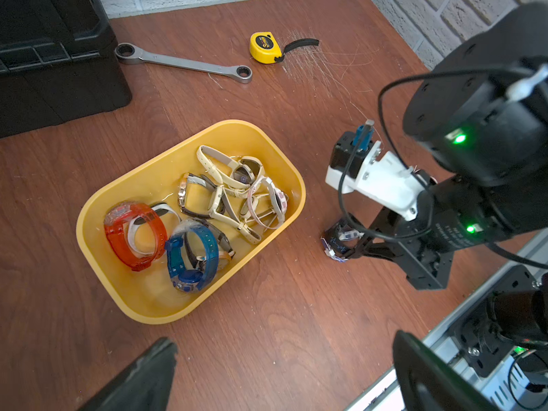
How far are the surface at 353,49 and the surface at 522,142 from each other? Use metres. 0.503
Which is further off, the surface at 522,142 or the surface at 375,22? surface at 375,22
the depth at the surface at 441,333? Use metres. 0.320
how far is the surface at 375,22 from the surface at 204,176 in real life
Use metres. 0.582
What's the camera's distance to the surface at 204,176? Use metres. 0.334
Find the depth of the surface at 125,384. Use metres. 0.068
